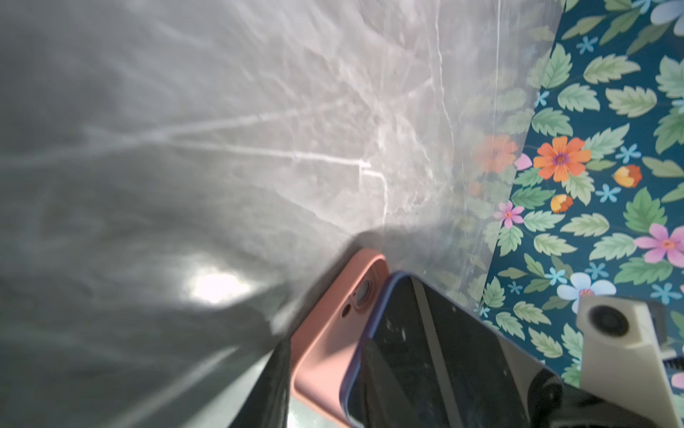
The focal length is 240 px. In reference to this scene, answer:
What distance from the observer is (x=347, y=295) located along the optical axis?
11.4 cm

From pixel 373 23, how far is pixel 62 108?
102 mm

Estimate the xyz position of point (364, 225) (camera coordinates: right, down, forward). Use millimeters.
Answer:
(20, 4, 128)

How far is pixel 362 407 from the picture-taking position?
88 millimetres

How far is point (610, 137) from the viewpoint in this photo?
46.6 centimetres

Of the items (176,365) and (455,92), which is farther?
(455,92)

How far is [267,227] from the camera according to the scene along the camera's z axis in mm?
83

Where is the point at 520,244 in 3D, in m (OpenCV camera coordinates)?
(0.474, 0.065, 0.584)

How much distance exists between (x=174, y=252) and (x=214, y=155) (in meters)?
0.027

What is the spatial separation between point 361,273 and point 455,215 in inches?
7.21

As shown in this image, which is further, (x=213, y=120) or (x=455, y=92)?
(x=455, y=92)

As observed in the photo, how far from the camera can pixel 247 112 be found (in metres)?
0.069

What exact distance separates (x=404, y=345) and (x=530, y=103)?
0.534 metres

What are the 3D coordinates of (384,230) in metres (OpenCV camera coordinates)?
(0.035, 0.008, 0.146)

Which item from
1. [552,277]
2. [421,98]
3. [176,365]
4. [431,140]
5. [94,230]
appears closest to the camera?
[94,230]

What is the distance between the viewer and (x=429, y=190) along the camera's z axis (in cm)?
18.4

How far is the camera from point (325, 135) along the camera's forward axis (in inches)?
3.65

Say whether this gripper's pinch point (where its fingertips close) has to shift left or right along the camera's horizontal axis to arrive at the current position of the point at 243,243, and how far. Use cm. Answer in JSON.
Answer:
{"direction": "left", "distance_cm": 2.7}

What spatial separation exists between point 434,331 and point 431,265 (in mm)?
118

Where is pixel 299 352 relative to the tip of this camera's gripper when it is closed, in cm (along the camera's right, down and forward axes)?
(-1.1, 0.3, 0.7)

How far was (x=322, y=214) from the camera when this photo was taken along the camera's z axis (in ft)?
0.334

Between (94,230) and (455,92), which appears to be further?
(455,92)

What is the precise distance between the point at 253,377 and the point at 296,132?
0.091 m

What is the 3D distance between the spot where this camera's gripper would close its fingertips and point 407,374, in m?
0.043

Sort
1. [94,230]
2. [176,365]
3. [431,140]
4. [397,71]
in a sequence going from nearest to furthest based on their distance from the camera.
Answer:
[94,230] < [176,365] < [397,71] < [431,140]

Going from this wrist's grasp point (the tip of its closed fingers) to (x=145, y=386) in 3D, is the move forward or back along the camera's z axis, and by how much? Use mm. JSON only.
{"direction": "back", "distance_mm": 28}

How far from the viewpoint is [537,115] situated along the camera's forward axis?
532 mm
